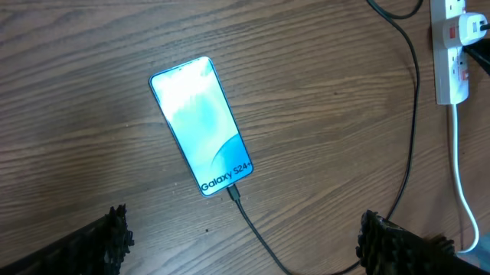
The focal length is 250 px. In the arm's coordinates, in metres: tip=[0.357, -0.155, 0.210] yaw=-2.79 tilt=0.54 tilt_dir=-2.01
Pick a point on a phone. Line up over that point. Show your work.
Phone: at (186, 85)
Spot straight below the gripper: (173, 150)
Offset right in the image ≈ 0.014 m
Offset up in the image ≈ 0.077 m
Image right, in the arm's axes = (cos(yaw), sin(yaw)) = (cos(-2.79), sin(-2.79)) = (-0.939, -0.344)
Image up, in the arm's axes = (-sin(yaw), cos(yaw)) = (0.344, -0.939)
Move = offset right · image right + offset up · image up = 0.014 · (-0.939, -0.344) + 0.077 · (0.344, -0.939) = (0.013, -0.077) m
Target = tip + move = (0.357, -0.155) + (0.013, -0.077) = (0.370, -0.232) m
Distance to move = √(0.013² + (-0.077)²) = 0.078 m
Already lined up (within 0.02 m)? 0.078 ≥ 0.02, so no
